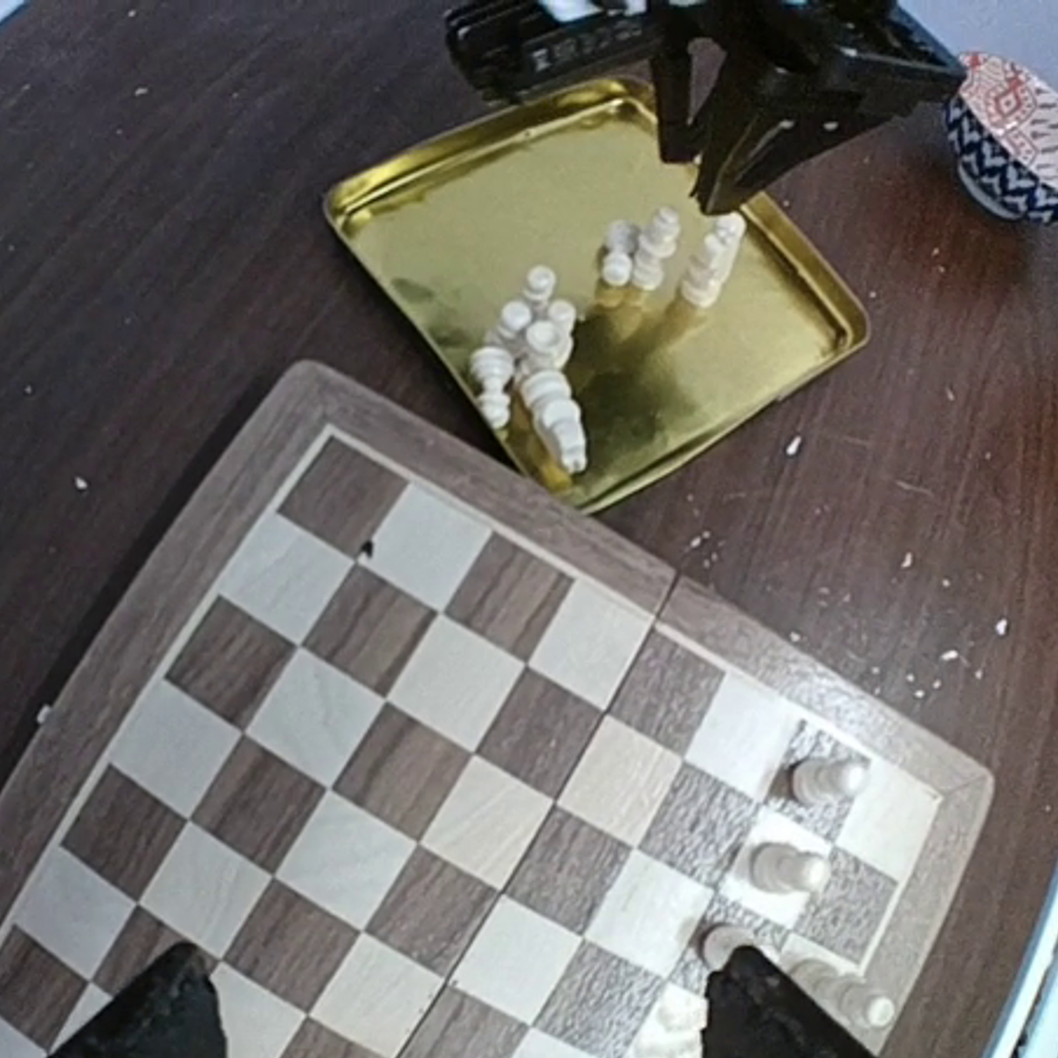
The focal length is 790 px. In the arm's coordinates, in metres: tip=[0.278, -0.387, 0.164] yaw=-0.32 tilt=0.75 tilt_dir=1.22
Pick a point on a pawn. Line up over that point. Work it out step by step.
Pawn: pixel (780, 867)
Going straight down, the gripper lands at: (451, 910)
Offset right in the picture: about 0.096 m
Offset up in the picture: about 0.009 m
Picture right, in the arm's axes = (cos(yaw), sin(yaw)) = (cos(-0.32), sin(-0.32)) = (0.949, -0.315)
Picture up, in the arm's axes = (-sin(yaw), cos(yaw)) = (0.315, 0.949)
Move = offset right * picture right + offset up * picture up = 0.096 * (0.949, -0.315) + 0.009 * (0.315, 0.949) = (0.094, -0.022) m
Target = tip + move = (0.278, -0.387) + (0.094, -0.022) = (0.372, -0.409) m
Distance to move = sqrt(0.094^2 + (-0.022)^2) = 0.097 m
Lined up before the move (within 0.02 m)? 0.097 >= 0.02, so no
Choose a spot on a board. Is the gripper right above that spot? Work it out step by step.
Board: pixel (401, 743)
Going straight down, the gripper lands at: (451, 910)
Offset right in the picture: about -0.015 m
Offset up in the picture: about 0.048 m
Picture right, in the arm's axes = (cos(yaw), sin(yaw)) = (cos(-0.32), sin(-0.32)) = (0.949, -0.315)
Picture up, in the arm's axes = (-sin(yaw), cos(yaw)) = (0.315, 0.949)
Move = offset right * picture right + offset up * picture up = -0.015 * (0.949, -0.315) + 0.048 * (0.315, 0.949) = (0.001, 0.050) m
Target = tip + move = (0.278, -0.387) + (0.001, 0.050) = (0.279, -0.337) m
Distance to move = sqrt(0.001^2 + 0.050^2) = 0.050 m
Lined up (within 0.02 m)? 0.050 >= 0.02, so no
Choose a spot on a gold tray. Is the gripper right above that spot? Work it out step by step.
Gold tray: pixel (520, 188)
Going straight down, the gripper lands at: (451, 910)
Offset right in the picture: about 0.028 m
Offset up in the picture: about 0.283 m
Picture right, in the arm's axes = (cos(yaw), sin(yaw)) = (cos(-0.32), sin(-0.32)) = (0.949, -0.315)
Picture up, in the arm's axes = (-sin(yaw), cos(yaw)) = (0.315, 0.949)
Move = offset right * picture right + offset up * picture up = 0.028 * (0.949, -0.315) + 0.283 * (0.315, 0.949) = (0.116, 0.260) m
Target = tip + move = (0.278, -0.387) + (0.116, 0.260) = (0.394, -0.127) m
Distance to move = sqrt(0.116^2 + 0.260^2) = 0.285 m
Lined up (within 0.02 m)? 0.285 >= 0.02, so no
